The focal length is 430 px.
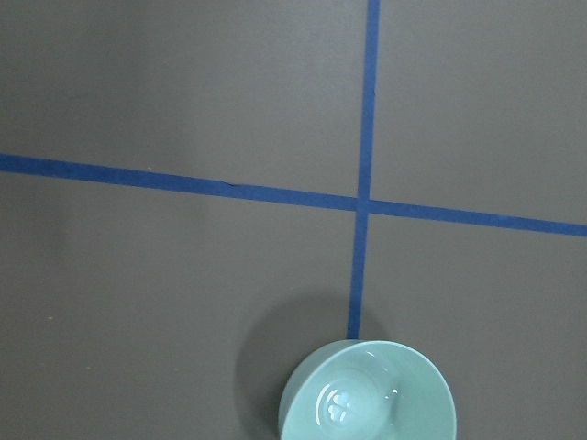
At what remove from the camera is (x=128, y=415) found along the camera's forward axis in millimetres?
266

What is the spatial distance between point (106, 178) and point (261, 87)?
11.6 centimetres

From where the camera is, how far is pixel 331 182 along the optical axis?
302 mm

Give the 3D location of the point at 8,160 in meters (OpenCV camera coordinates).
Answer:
(-0.165, -0.035, 0.246)

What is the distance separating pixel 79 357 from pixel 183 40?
208mm

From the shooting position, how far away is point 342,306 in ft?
1.002

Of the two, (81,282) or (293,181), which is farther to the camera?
(293,181)

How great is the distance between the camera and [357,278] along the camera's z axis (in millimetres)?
308

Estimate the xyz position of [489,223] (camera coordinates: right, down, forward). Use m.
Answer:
(0.157, 0.001, 0.340)

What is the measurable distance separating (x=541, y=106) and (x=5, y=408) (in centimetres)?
44.0

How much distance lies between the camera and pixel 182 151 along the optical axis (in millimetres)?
273

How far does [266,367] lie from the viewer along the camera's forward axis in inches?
11.42

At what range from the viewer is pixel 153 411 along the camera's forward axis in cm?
27.0

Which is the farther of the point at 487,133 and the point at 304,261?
the point at 487,133

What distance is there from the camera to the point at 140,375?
0.267m

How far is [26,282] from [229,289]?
0.393ft

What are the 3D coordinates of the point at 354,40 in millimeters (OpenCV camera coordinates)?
(44, -130, 305)

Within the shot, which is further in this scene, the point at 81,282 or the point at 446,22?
the point at 446,22

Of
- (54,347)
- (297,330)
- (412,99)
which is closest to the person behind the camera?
(54,347)

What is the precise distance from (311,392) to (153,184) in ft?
0.576

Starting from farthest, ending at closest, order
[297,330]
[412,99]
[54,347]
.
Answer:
[412,99] > [297,330] > [54,347]

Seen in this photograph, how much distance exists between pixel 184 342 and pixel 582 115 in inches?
14.72

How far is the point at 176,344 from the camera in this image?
0.896ft
